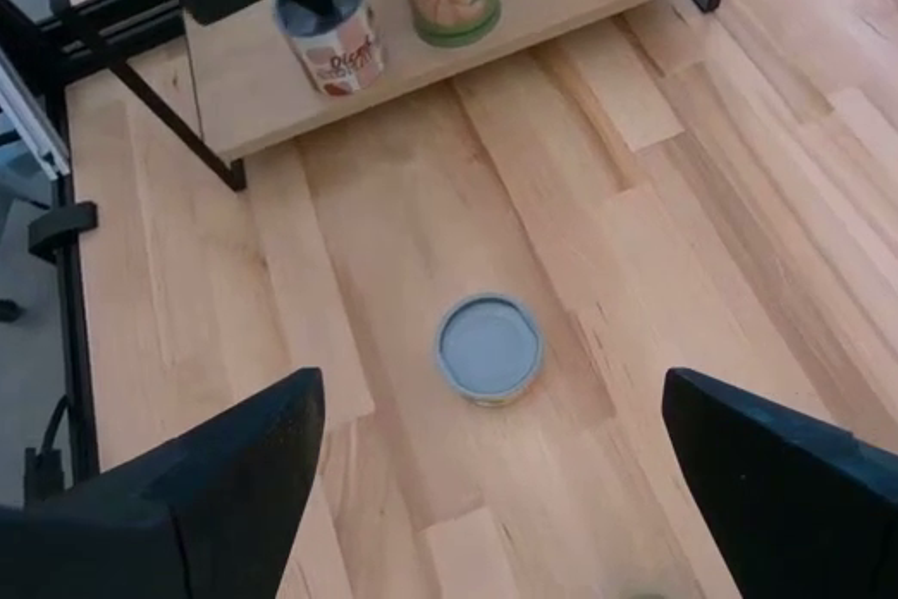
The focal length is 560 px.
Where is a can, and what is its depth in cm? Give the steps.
Location: (491, 348)
Edges: (466, 302), (513, 396)
Apparent size = √((513 - 466)² + (396 - 302)²) = 105 px
Physical size ≈ 6.4 cm
Distance = focal length · physical size / apparent size = 560 · 6.4 / 105 = 34.1 cm
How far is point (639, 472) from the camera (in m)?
0.321
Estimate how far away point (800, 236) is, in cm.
35.6
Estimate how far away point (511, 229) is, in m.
0.392
